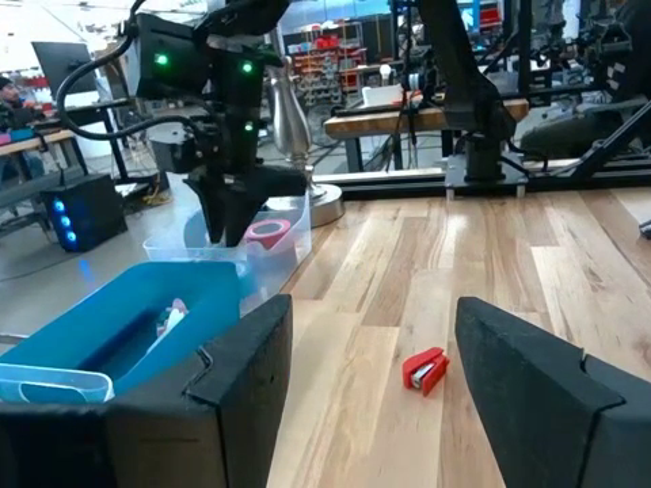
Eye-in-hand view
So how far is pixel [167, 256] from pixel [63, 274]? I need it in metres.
About 3.085 m
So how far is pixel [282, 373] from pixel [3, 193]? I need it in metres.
About 3.853 m
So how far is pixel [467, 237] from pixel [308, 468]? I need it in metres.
About 0.391 m
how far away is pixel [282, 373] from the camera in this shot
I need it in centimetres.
About 9.4 cm
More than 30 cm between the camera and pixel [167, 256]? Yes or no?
Yes
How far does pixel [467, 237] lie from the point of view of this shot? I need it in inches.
About 23.1 in
